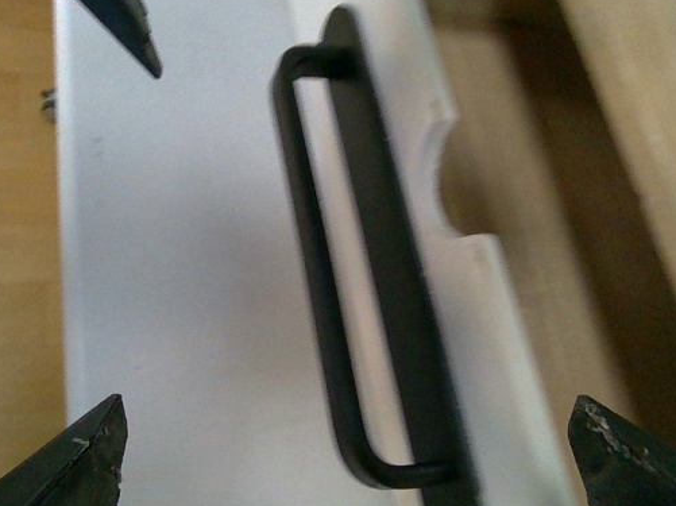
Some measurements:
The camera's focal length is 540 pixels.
How far must the jaws travel forward to reach the level of the handle at (424, 383) (centimetres)? Leave out the unit. 5.9
Exercise: find the lateral displacement from the fingertips to the handle at (424, 383). Measure in centimetres. Leave out the unit. Positive means right. 3.4
